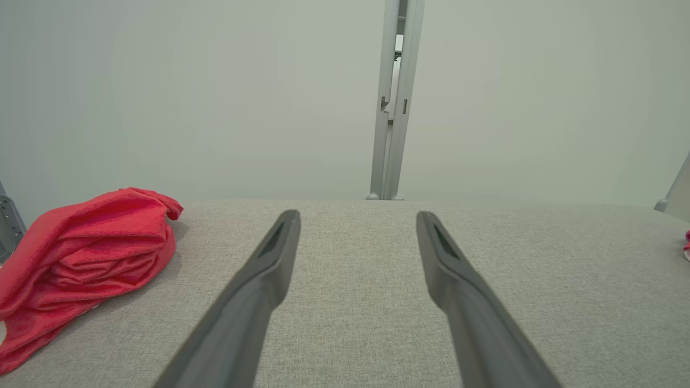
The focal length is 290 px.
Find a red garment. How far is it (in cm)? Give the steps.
Location: (97, 245)
Opposite edges: (32, 224), (88, 309)
Span in the image = sqrt((88 - 32)^2 + (309 - 224)^2) = 102 px
True span ≈ 8.6 cm
Distance = focal length * true span / span in the image = 290 * 8.6 / 102 = 24.5 cm
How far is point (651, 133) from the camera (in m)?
0.770
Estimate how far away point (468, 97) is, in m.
0.704
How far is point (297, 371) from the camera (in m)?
0.212
